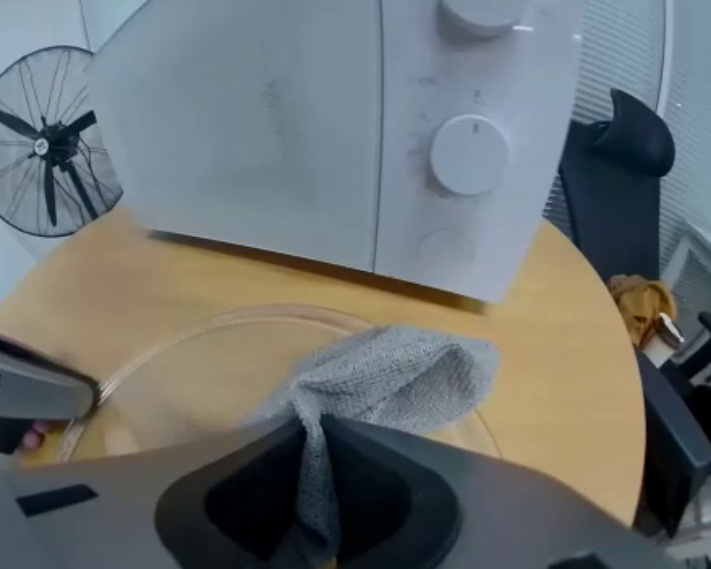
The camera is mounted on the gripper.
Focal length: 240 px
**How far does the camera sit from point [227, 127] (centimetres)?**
14.9 centimetres

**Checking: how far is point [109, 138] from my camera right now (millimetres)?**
184 millimetres

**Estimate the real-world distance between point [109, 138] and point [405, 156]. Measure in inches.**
13.6 inches

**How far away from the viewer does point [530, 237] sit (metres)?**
0.129 metres

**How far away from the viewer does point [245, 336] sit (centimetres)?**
15.7 centimetres

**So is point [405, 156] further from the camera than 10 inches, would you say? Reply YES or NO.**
NO

